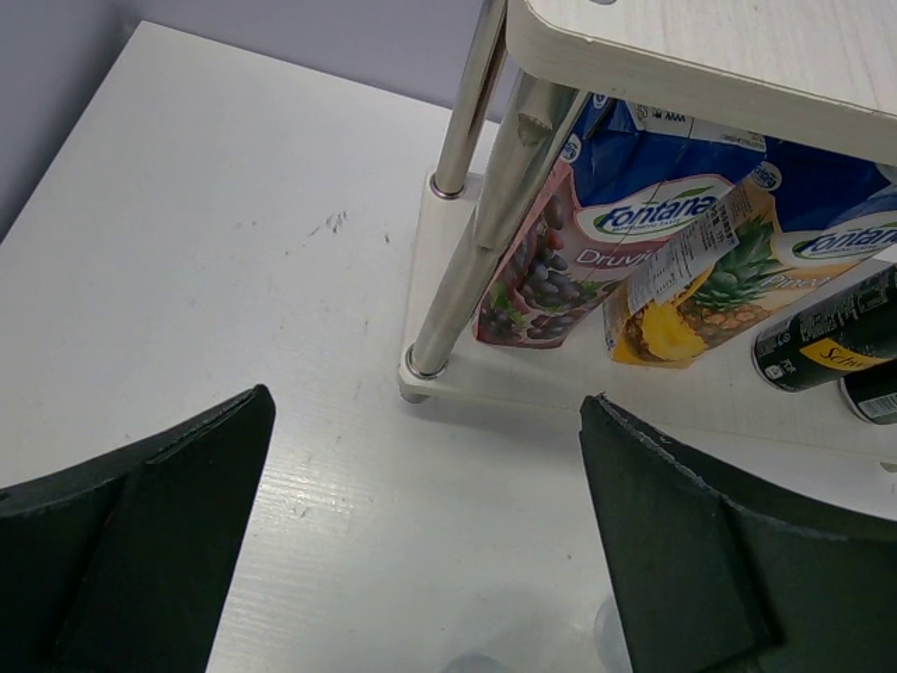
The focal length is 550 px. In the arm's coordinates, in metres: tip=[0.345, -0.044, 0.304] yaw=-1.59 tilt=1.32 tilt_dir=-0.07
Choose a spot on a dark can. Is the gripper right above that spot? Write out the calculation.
Dark can: at (838, 337)
Where the gripper would land: (355, 525)
Error right in the image: about 0.310 m
Error up in the image: about 0.118 m
Image right, in the arm's axes = (cos(yaw), sin(yaw)) = (cos(-1.59), sin(-1.59)) = (-0.019, -1.000)
Image up, in the arm's axes = (-sin(yaw), cos(yaw)) = (1.000, -0.019)
Move = error right * image right + error up * image up = 0.310 * (-0.019, -1.000) + 0.118 * (1.000, -0.019) = (0.112, -0.312) m
Goal = tip + move = (0.345, -0.044) + (0.112, -0.312) = (0.457, -0.356) m
Distance to move = sqrt(0.112^2 + (-0.312)^2) = 0.331 m
Lined up (within 0.02 m)? 0.331 >= 0.02, so no
